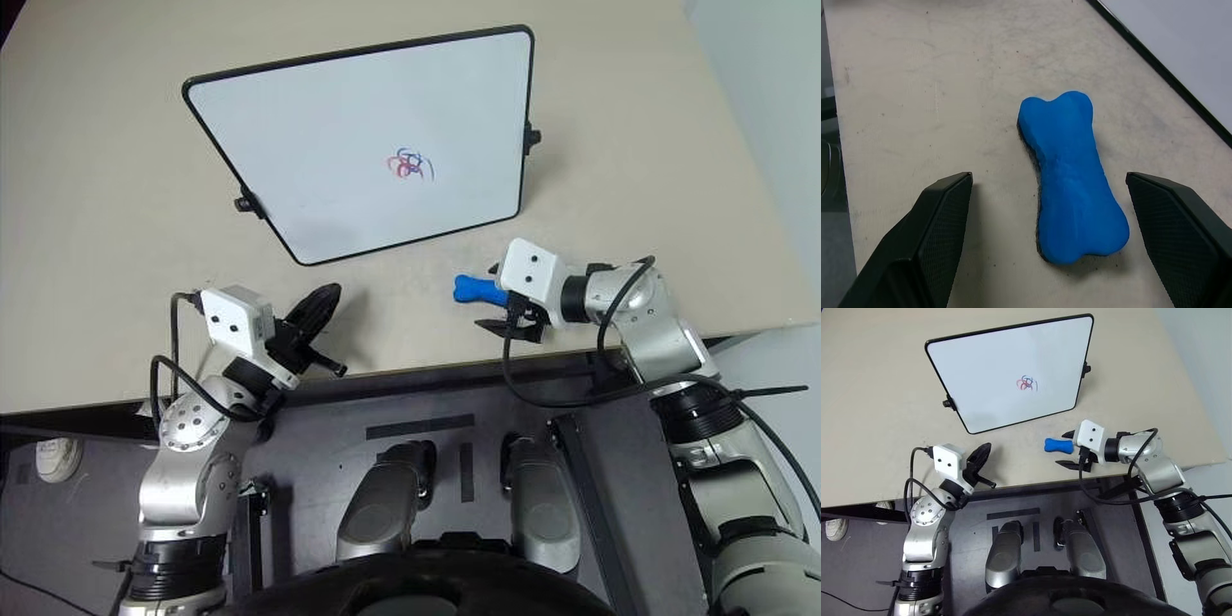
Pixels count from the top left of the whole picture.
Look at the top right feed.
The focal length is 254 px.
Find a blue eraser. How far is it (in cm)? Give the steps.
Position in the image: (1071, 177)
Edges: (1059, 96), (1086, 254)
Size in the image = √((1086 − 1059)² + (254 − 96)²) = 160 px
Real size ≈ 7.0 cm
Depth = focal length × real size / size in the image = 254 × 7.0 / 160 = 11.1 cm
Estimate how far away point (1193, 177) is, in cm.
13.0
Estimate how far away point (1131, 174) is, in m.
0.100
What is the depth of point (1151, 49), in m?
0.160
